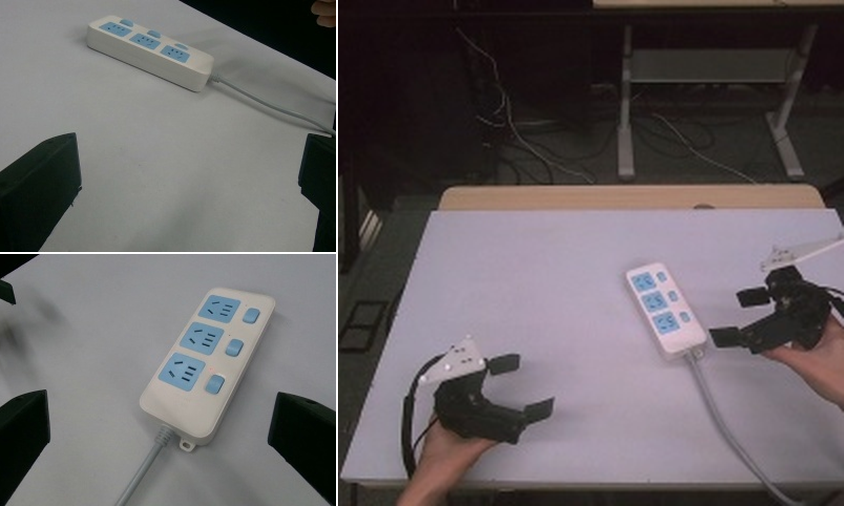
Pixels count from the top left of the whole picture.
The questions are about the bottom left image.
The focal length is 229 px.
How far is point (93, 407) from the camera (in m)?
0.255
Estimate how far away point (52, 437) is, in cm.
25.1
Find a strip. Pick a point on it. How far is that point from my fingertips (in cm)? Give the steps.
Where the fingertips would meet: pixel (153, 393), depth ≈ 11.2 cm
Strip: pixel (210, 361), depth ≈ 21.0 cm
Ahead = object depth - fingertip depth = 21.0 - 11.2 = 9.8 cm
Right of the fingertips ≈ 6.1 cm
Down from the fingertips ≈ -2.3 cm
Total distance = √(ahead² + right² + down²) = √(9.8² + 6.1² + (-2.3)²) = 11.8 cm
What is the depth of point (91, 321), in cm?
32.8
